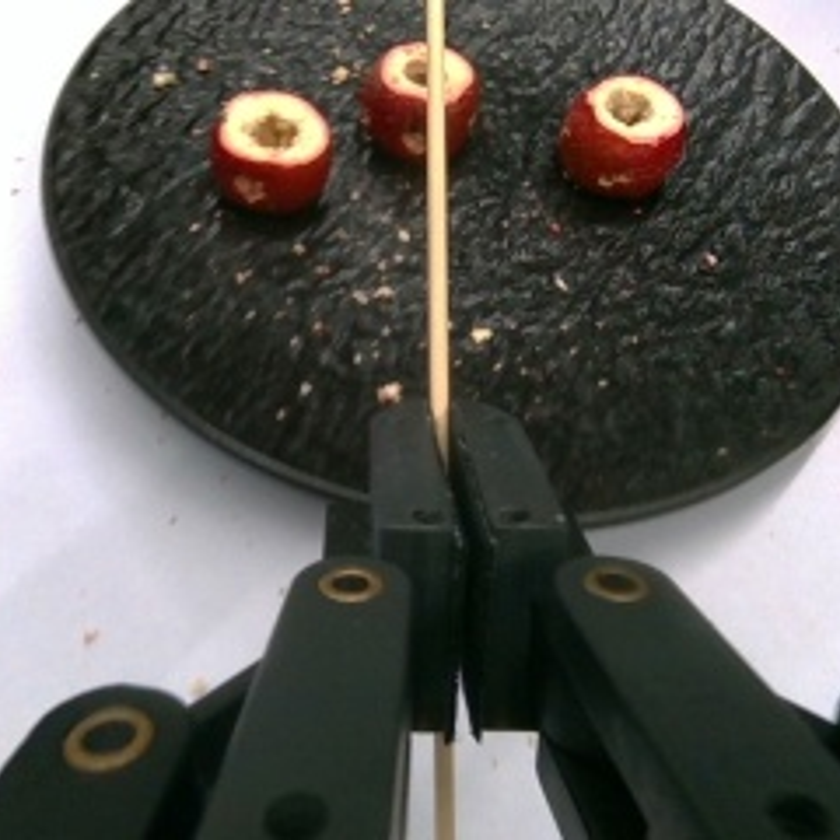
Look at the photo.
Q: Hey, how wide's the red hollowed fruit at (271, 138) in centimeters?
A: approximately 2.8 cm
